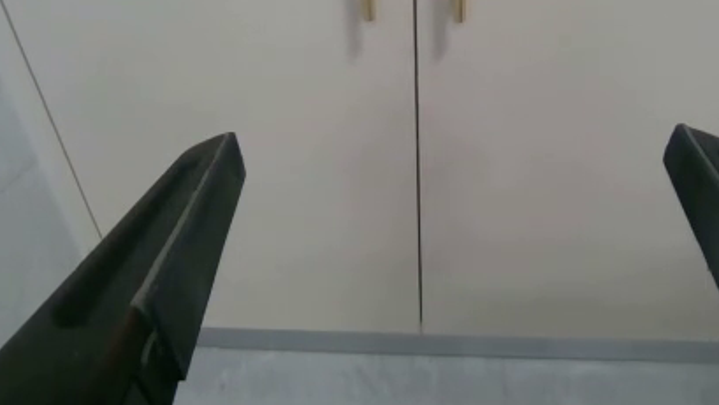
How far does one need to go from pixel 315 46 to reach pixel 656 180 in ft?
1.306

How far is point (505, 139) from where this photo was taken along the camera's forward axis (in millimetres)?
607

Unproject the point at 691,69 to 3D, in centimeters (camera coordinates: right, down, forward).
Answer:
(32.7, -13.0, 53.0)

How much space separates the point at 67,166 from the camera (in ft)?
2.314

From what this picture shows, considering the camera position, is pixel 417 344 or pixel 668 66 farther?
pixel 417 344

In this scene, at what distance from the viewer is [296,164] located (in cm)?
66.3

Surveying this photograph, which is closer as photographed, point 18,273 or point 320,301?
point 18,273

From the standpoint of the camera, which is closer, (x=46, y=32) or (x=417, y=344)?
(x=46, y=32)

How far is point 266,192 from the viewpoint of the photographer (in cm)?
69.4

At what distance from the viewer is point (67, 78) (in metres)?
0.634

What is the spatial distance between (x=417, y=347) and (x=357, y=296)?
0.160m

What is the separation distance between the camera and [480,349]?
864mm

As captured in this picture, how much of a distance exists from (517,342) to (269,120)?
49.1 cm

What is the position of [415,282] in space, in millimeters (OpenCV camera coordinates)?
(75, 104, 757)

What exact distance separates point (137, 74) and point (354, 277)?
0.352m

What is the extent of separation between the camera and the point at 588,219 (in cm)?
65.8

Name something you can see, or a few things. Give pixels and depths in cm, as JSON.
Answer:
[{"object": "double cabinet doors", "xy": [417, 60], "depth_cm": 56.6}]

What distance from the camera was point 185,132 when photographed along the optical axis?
65.6 centimetres
